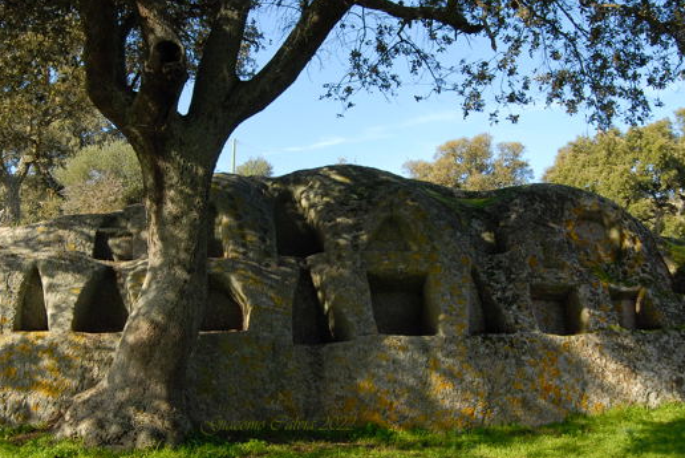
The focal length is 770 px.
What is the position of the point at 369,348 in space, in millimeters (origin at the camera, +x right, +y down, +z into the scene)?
(400, 1756, 11267)

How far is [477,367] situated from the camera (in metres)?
11.4

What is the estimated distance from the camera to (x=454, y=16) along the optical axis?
1192 cm

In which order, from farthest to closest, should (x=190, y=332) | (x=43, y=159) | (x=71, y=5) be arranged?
(x=43, y=159) > (x=71, y=5) > (x=190, y=332)

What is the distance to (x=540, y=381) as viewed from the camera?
38.1ft

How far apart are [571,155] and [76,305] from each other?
147 ft

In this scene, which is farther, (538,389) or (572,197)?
(572,197)

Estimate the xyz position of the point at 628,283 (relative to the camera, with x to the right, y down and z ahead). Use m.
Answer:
(5.03, 0.96, 13.53)

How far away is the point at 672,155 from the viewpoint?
4342 cm

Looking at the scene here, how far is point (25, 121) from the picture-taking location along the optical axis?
2785 cm

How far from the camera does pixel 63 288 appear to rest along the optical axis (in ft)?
37.2

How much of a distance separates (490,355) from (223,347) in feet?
13.0

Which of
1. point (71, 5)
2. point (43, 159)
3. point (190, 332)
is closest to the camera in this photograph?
point (190, 332)

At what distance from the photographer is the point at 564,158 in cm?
5467

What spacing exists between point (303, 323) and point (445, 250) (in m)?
2.59

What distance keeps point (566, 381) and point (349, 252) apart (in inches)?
153

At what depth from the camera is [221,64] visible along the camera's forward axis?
10.8 metres

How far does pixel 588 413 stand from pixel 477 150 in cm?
5774

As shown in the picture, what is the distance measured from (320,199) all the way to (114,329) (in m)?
4.02

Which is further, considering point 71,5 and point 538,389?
point 71,5

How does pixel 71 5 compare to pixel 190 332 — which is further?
pixel 71 5

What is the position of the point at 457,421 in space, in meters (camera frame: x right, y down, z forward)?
(1.64, 2.75, 10.97)

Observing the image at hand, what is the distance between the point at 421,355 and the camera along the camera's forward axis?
1129 cm
